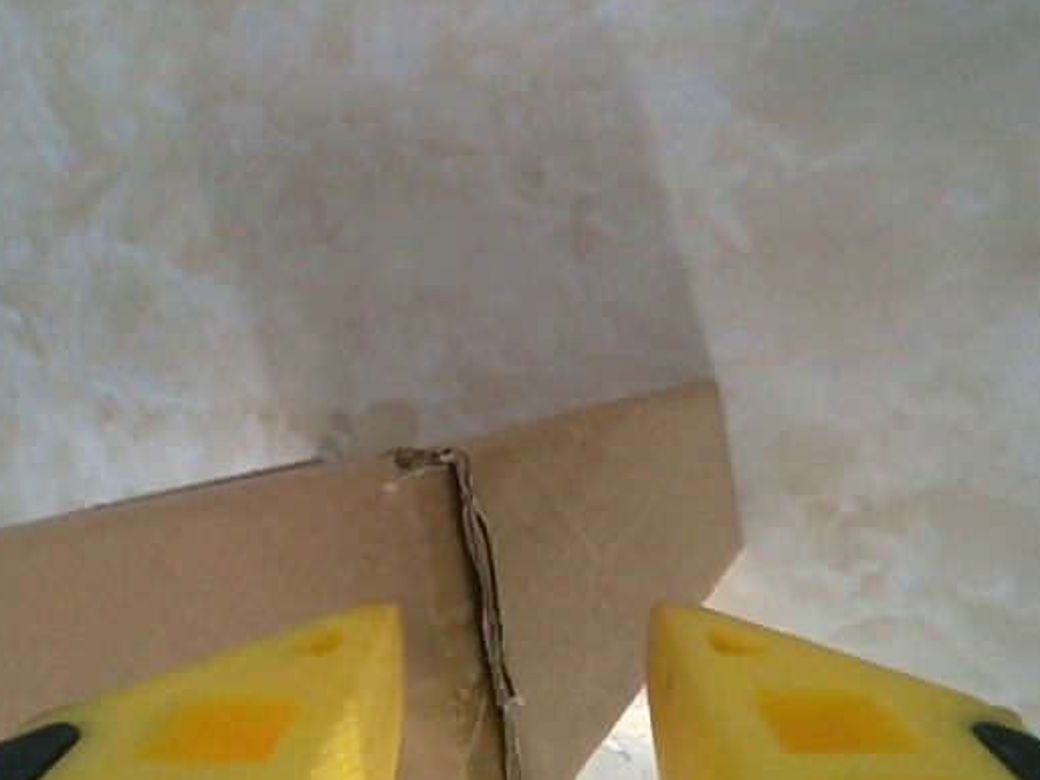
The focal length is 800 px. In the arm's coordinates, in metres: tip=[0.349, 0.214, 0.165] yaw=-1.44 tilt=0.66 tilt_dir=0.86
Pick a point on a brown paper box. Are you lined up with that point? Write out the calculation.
Brown paper box: at (604, 504)
Spot straight below the gripper: (763, 473)
Offset right in the picture ≈ -0.008 m
Offset up in the picture ≈ 0.008 m, ignoring height (the point only appears below the landing spot because of the viewpoint)
Picture right, in the arm's axes = (cos(yaw), sin(yaw)) = (cos(-1.44), sin(-1.44)) = (0.130, -0.991)
Picture up, in the arm's axes = (-sin(yaw), cos(yaw)) = (0.991, 0.130)
Move = offset right · picture right + offset up · picture up = -0.008 · (0.130, -0.991) + 0.008 · (0.991, 0.130) = (0.007, 0.009) m
Target = tip + move = (0.349, 0.214) + (0.007, 0.009) = (0.356, 0.223) m
Length of the move = √(0.007² + 0.009²) = 0.011 m
Lined up (within 0.02 m)? 0.011 < 0.02, so yes
